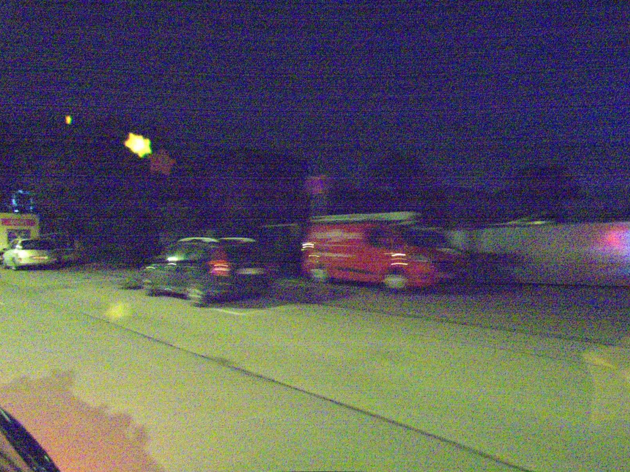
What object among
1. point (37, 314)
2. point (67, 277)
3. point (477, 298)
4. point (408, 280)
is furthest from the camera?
point (67, 277)

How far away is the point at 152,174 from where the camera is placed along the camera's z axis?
864 inches

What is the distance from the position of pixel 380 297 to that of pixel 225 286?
379 cm

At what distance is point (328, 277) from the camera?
41.0ft

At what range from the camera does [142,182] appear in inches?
1015

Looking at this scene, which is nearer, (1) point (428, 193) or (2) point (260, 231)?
(2) point (260, 231)

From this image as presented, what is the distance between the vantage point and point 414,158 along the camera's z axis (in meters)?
64.3

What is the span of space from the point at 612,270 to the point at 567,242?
55.6 inches

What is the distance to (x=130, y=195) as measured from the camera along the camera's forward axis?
2090cm

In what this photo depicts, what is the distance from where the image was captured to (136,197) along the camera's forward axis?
21.3 meters

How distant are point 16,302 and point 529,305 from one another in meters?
12.4

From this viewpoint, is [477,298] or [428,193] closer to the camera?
[477,298]

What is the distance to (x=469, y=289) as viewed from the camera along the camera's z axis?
39.6ft

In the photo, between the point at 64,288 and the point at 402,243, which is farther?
the point at 64,288

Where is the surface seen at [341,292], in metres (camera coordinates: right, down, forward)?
(0.75, 1.51, 10.85)

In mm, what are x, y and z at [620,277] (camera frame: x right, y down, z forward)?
(8964, 1198, 11262)

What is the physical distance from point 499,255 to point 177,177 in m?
20.9

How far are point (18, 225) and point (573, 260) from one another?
29849 mm

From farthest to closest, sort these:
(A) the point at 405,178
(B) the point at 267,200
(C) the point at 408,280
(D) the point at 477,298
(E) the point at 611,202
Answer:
(E) the point at 611,202 → (A) the point at 405,178 → (B) the point at 267,200 → (C) the point at 408,280 → (D) the point at 477,298

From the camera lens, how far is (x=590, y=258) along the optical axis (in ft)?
38.5

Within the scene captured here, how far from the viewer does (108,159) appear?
23232 millimetres

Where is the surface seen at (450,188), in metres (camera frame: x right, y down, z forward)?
(11.82, -4.03, 33.96)

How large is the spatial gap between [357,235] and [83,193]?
53.0 ft
